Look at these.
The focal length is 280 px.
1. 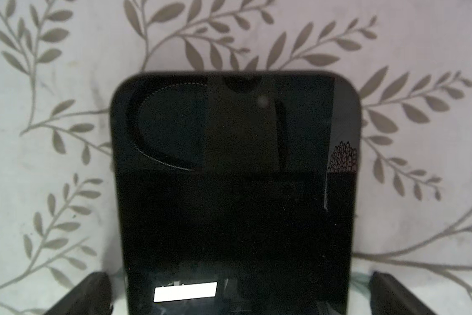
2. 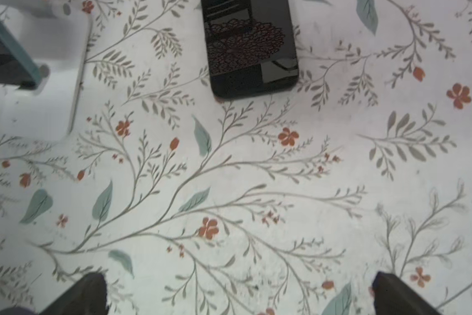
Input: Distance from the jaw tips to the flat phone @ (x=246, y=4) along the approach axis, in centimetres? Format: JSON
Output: {"value_cm": 18.7}
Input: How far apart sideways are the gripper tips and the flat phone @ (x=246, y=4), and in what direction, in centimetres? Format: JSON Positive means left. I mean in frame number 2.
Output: {"left_cm": -0.7}
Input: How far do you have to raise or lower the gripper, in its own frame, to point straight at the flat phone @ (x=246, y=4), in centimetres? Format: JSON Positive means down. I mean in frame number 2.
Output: {"down_cm": -7.0}
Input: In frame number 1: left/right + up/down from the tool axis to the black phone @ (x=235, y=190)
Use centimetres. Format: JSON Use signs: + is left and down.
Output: {"left_cm": 0.1, "down_cm": -3.2}
